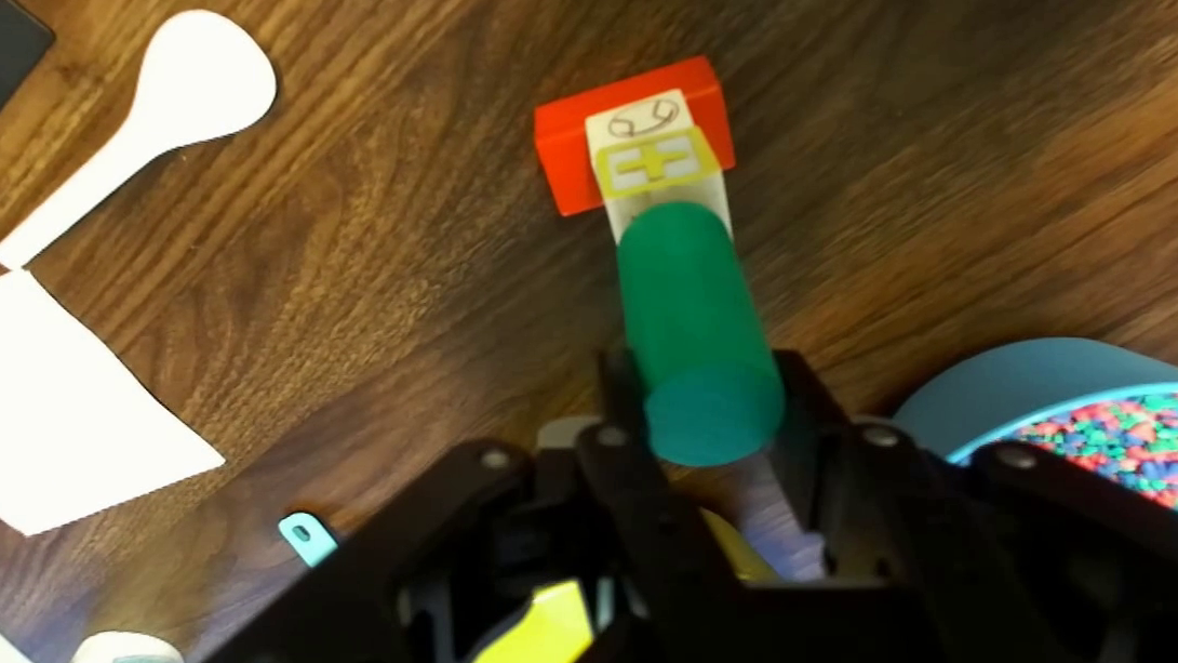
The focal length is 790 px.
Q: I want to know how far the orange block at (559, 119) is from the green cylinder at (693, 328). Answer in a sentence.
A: The distance separating the orange block at (559, 119) and the green cylinder at (693, 328) is roughly 12.2 cm.
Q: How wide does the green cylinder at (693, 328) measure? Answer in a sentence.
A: The estimated width of the green cylinder at (693, 328) is 2.7 cm.
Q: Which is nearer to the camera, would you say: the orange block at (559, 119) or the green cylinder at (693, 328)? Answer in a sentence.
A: Of the orange block at (559, 119) and the green cylinder at (693, 328), the shallower in depth is the green cylinder.
